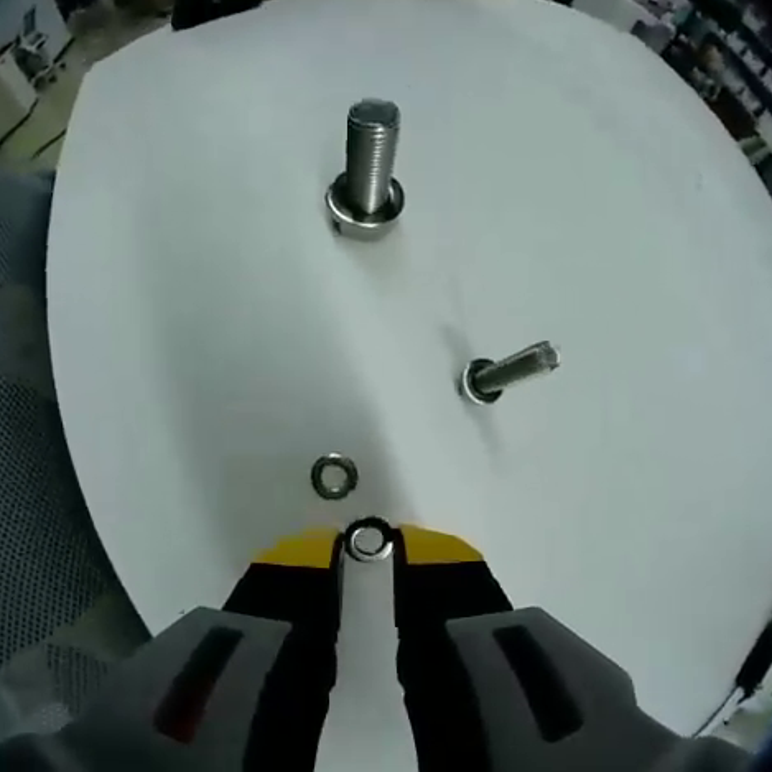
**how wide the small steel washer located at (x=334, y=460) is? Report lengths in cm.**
That'd be about 1.9 cm.

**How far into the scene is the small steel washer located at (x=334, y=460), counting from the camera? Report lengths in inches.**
Its depth is about 5.6 in.

